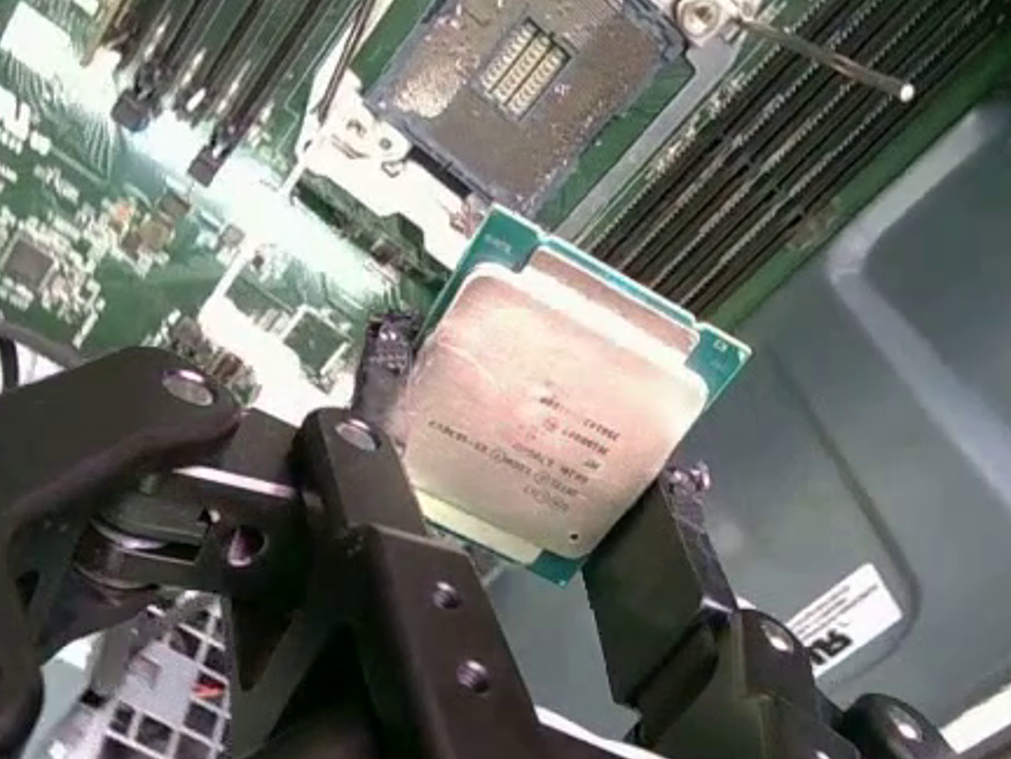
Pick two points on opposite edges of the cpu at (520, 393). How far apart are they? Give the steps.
Physical size: about 4.4 cm
Edge pixels: (421, 338), (658, 471)
Size in the image = sqrt((658 - 421)^2 + (471 - 338)^2) = 272 px
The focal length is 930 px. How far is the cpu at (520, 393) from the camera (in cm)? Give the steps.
Distance from the camera = focal length * physical size / size in the image = 930 * 4.4 / 272 = 15.0 cm
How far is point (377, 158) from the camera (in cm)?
22.6
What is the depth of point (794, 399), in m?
0.223
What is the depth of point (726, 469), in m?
0.232
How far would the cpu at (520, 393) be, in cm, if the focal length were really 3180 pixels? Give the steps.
Distance from the camera = focal length * physical size / size in the image = 3180 * 4.4 / 272 = 51.4 cm
